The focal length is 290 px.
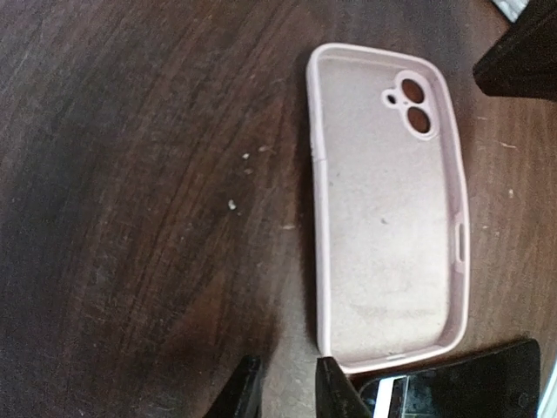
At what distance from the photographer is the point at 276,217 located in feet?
0.401

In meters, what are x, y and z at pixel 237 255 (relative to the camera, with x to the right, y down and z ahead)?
(-0.020, 0.015, 0.118)

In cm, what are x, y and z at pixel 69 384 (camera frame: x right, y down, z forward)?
(-10.5, 8.0, 9.9)

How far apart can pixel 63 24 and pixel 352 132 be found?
17.7 centimetres

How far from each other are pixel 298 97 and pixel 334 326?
0.105m

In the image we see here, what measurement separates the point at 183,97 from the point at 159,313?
0.095 meters

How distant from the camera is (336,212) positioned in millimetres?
125

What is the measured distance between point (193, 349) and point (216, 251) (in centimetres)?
4.4

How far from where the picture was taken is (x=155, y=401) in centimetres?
10.6

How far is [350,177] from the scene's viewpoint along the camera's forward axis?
0.128 meters

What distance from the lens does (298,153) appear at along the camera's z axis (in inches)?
4.97

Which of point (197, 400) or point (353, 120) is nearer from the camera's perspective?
point (197, 400)

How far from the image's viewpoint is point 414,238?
0.429 feet

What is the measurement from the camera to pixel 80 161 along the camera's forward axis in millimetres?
109

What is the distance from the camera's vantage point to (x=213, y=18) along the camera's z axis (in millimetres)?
125

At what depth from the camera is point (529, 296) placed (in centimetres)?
14.6

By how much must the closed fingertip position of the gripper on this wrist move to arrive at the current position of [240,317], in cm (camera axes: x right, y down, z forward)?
(-2.0, -1.2, 2.3)

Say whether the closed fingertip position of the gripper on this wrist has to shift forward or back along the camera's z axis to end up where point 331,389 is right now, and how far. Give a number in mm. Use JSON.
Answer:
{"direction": "back", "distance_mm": 23}

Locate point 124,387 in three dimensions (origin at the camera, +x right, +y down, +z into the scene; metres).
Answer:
(-0.074, 0.077, 0.104)

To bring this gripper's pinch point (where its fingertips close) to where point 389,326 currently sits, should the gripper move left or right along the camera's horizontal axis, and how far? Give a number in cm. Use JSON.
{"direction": "right", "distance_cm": 4.7}

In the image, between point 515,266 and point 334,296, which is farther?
point 515,266

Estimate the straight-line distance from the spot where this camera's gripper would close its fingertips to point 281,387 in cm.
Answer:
3.3

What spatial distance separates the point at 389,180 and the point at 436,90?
0.069m

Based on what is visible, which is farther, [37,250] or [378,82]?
[378,82]

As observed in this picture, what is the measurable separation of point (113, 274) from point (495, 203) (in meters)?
0.204
